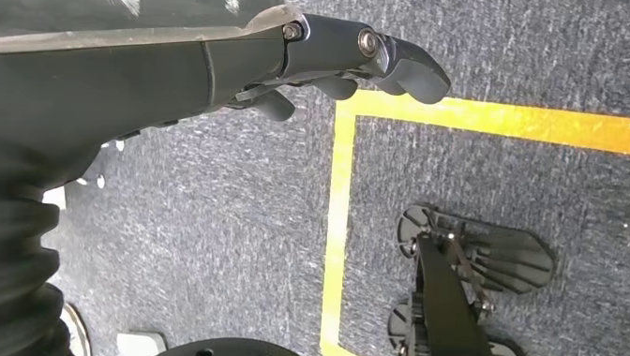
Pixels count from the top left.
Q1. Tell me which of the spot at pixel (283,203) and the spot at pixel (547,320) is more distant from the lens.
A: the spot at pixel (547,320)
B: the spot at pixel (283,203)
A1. B

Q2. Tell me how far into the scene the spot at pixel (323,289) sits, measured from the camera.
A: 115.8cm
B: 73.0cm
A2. B

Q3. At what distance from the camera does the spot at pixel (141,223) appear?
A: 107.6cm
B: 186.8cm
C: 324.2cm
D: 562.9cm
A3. A

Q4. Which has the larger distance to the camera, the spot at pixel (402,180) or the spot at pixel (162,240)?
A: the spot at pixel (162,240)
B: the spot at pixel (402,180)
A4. A

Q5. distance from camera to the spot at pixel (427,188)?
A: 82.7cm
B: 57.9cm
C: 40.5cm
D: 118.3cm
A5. B

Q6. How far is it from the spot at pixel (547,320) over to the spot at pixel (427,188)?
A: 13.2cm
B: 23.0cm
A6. B

